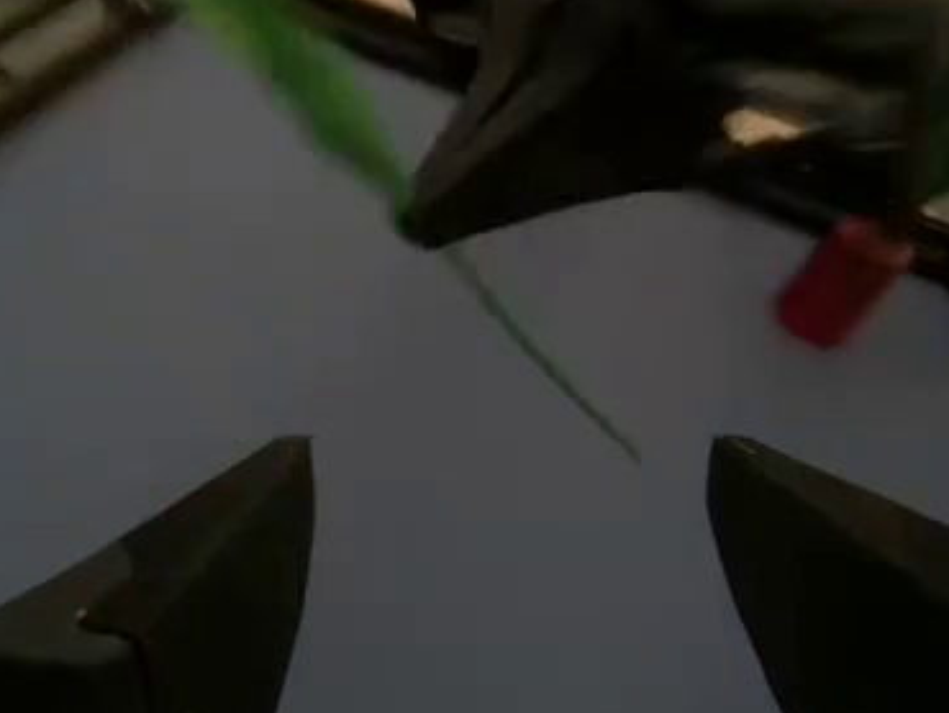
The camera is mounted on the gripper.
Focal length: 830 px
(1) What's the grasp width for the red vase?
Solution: 0.055 metres
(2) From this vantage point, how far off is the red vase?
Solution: 0.585 metres
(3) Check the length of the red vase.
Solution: 0.093 metres
